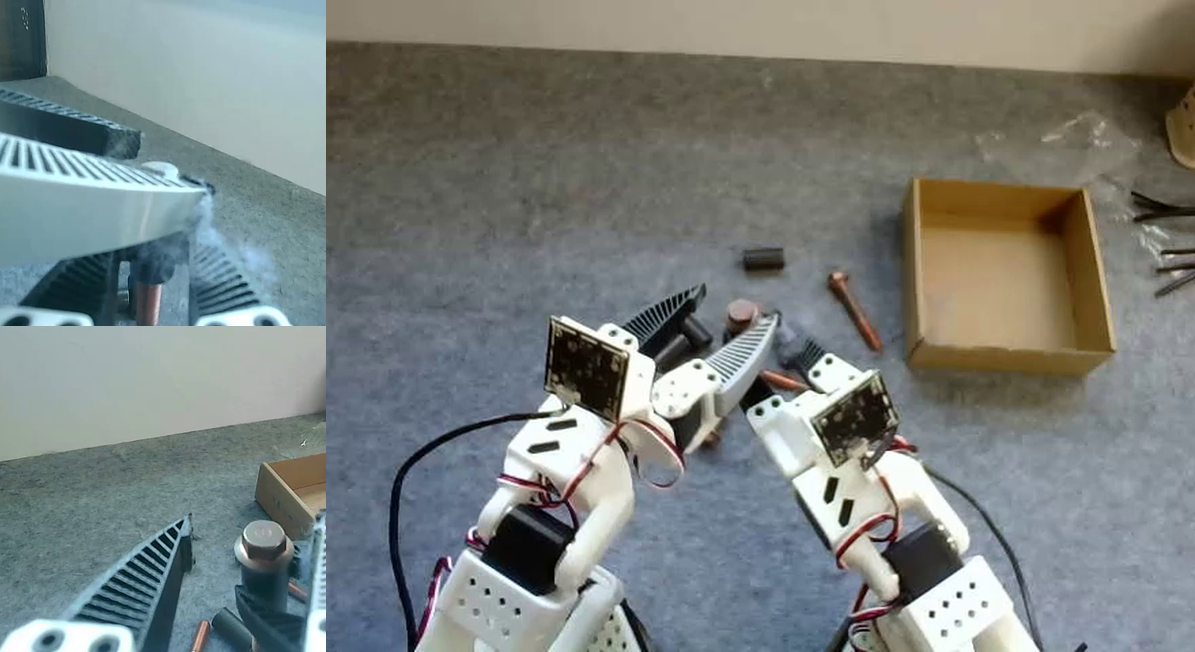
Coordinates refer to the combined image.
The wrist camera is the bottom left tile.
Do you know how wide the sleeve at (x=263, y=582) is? Around 0.019 m
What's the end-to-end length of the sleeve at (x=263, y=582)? Around 0.028 m
